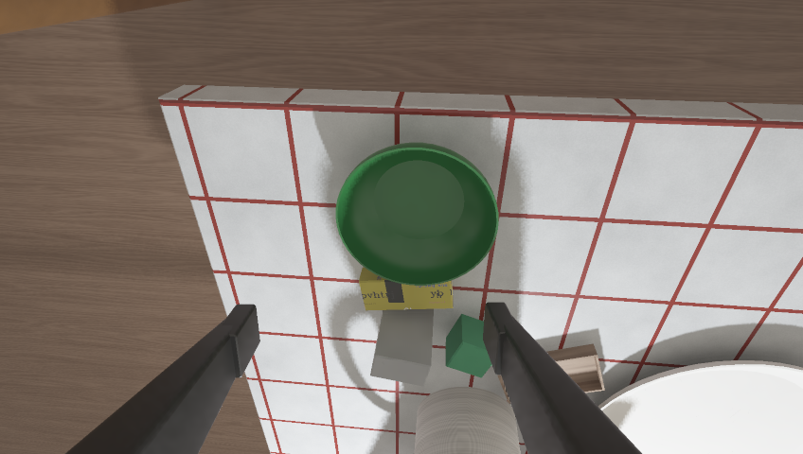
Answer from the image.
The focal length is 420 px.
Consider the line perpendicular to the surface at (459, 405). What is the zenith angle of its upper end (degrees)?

90

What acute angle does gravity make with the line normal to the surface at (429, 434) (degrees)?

90

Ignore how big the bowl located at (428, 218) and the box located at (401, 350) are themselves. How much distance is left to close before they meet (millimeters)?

36

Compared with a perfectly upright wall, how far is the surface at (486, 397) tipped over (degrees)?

0

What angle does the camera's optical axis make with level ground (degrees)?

56

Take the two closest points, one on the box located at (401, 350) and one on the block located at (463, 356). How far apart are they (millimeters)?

16

